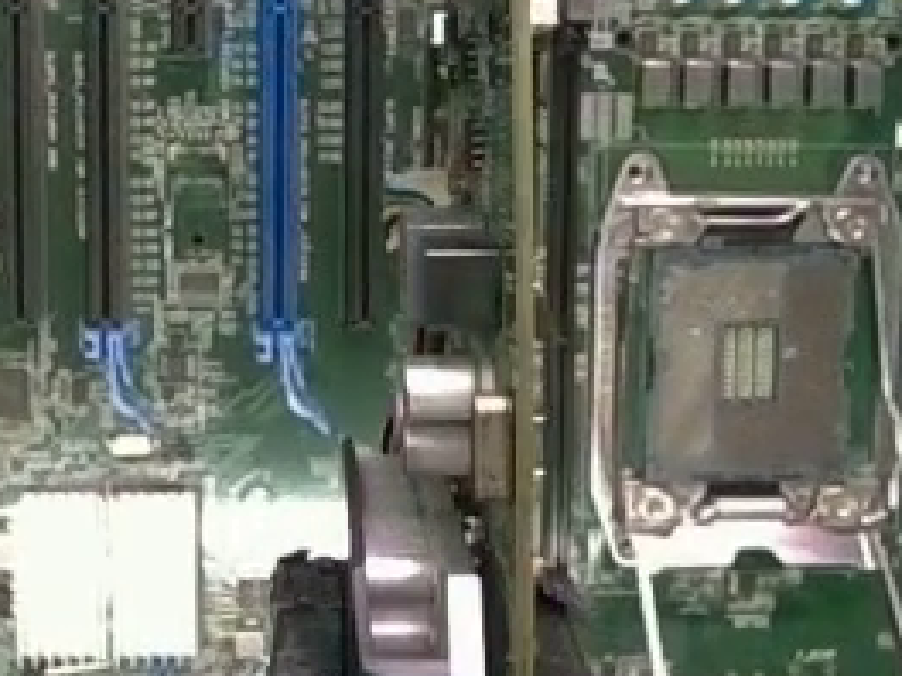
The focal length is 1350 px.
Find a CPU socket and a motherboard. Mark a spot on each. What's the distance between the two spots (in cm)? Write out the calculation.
CPU socket: pixel (743, 377), depth: about 33.0 cm
Motherboard: pixel (128, 138), depth: about 32.3 cm
Gap in the image plane: about 16.1 cm
Depth gap = 33.0 - 32.3 = 0.7 cm
Total distance = sqrt(gap in the image plane^2 + depth gap^2) = sqrt(16.1^2 + 0.7^2) = 16.1 cm
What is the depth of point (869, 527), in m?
0.332
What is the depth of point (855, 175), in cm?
32.8
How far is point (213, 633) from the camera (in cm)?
33.3
